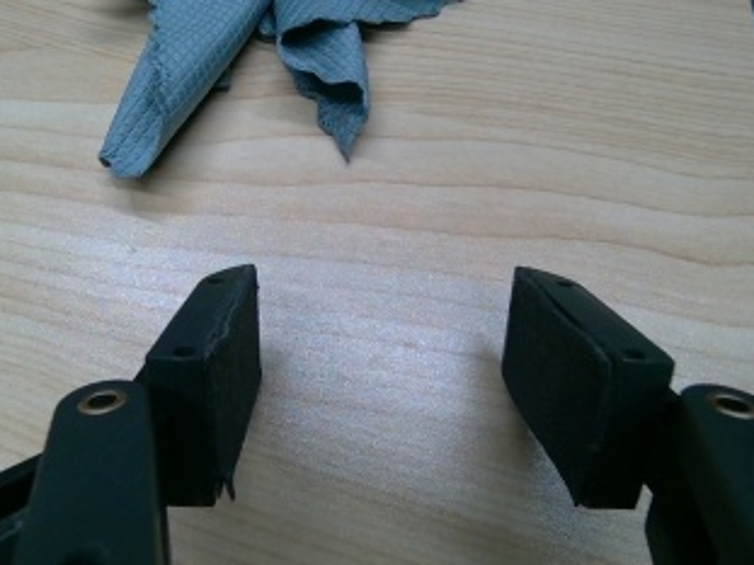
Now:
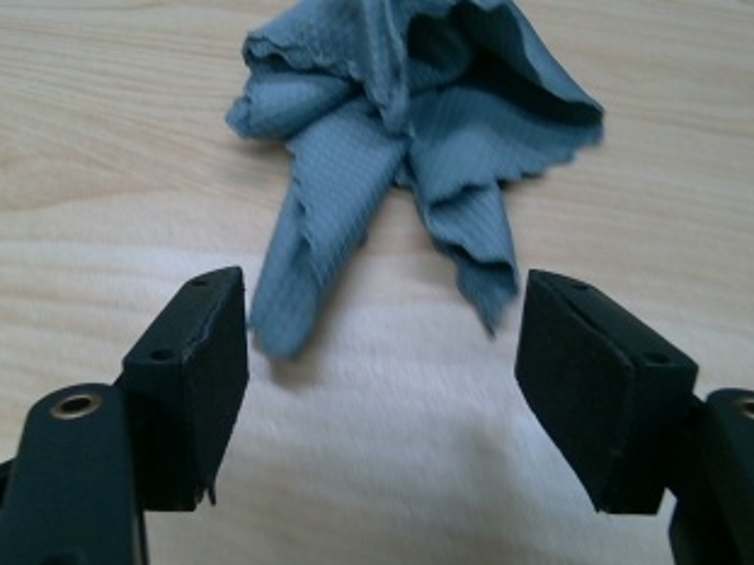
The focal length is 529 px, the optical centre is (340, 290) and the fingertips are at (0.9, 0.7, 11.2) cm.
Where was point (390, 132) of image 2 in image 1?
out of view
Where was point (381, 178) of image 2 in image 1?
[241, 20]
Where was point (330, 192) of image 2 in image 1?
[187, 32]
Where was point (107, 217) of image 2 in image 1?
out of view
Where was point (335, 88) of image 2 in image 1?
out of view
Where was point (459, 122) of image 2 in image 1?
out of view
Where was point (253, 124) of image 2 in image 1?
out of view
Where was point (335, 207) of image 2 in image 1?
[191, 43]
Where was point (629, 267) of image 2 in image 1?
[483, 101]
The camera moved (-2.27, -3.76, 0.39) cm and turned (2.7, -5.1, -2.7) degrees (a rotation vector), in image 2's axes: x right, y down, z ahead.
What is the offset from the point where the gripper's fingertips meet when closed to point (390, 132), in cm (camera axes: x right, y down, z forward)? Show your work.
In image 1: out of view, so can't triangulate
Depth ≈ 15.7 cm
Right of the camera = (x − centre x) × depth ÷ focal length = (390 − 340) × 15.7 ÷ 529 = 1.5 cm
Down from the camera = (y − centre y) × depth ÷ focal length = (132 − 290) × 15.7 ÷ 529 = -4.7 cm
Offset = (right, down, depth) − fingertips = (1.5, -4.7, 15.7) − (0.9, 0.7, 11.2) = (0.6, -5.4, 4.5) cm
Would the fingertips close on that exact spot? no
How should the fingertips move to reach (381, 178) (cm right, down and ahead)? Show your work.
In image 1: (241, 20)
Lens distortion: small
Without the rotation = (241, 20) rotated by (-2.7, 5.1, 2.7) degrees = (302, 50)
Shift in y = 50 − 178 = -128 px
Pixels from centre = 50 − 290 = -240 px
Depth = (focal length × move down − pixels from centre × move ahead) ÷ shift = (529 × (-3.76) − (-240) × 0.39) ÷ (-128) = (-1989.04 − (-93.6)) ÷ (-128) = -1895.44 ÷ (-128) = 14.8 cm
Right of the camera = (x − centre x) × depth ÷ focal length = (381 − 340) × 14.8 ÷ 529 = 1.1 cm
Down from the camera = (y − centre y) × depth ÷ focal length = (178 − 290) × 14.8 ÷ 529 = -3.1 cm
Offset = (right, down, depth) − fingertips = (1.1, -3.1, 14.8) − (0.9, 0.7, 11.2) = (0.2, -3.8, 3.6) cm
Would the fingertips close on that exact spot? no
